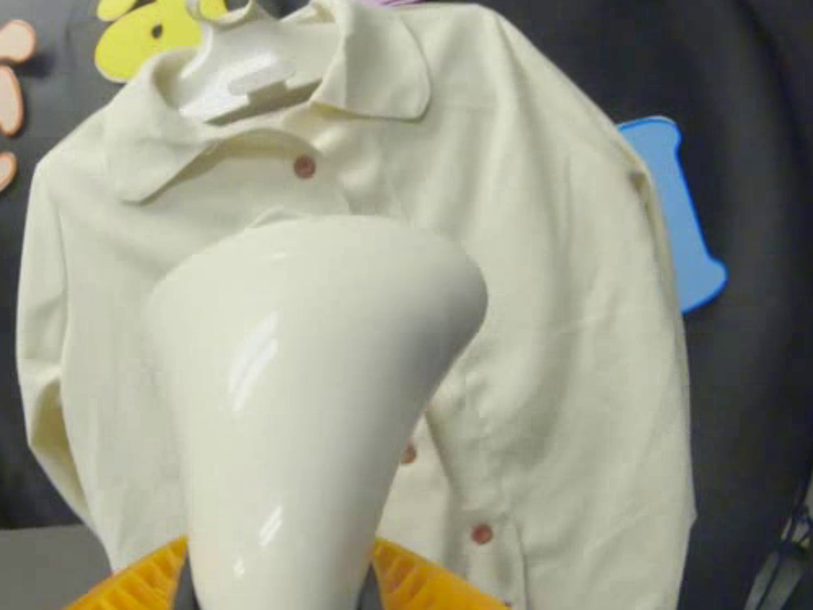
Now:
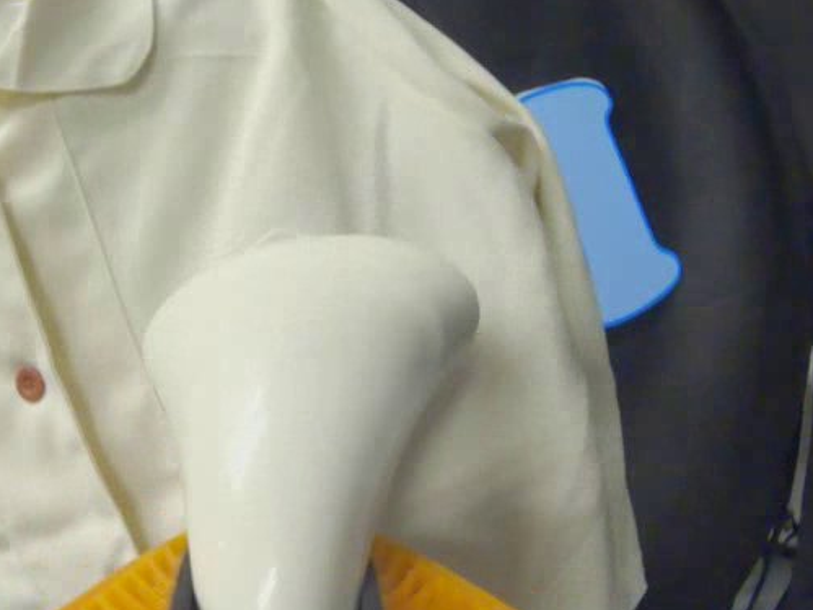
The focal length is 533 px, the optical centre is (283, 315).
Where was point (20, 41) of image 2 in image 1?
[343, 74]
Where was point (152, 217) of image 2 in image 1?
[442, 206]
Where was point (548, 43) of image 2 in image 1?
[633, 83]
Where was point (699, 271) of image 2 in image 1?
[742, 281]
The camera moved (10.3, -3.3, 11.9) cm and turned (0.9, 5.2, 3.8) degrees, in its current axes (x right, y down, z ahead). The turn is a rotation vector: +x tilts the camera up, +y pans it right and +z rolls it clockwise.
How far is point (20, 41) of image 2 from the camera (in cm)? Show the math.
In image 1: (343, 74)
Lens distortion: too large to triangulate
Depth ≈ 17.2 cm
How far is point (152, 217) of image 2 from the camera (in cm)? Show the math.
In image 1: (442, 206)
Lens distortion: too large to triangulate
Depth ≈ 17.3 cm
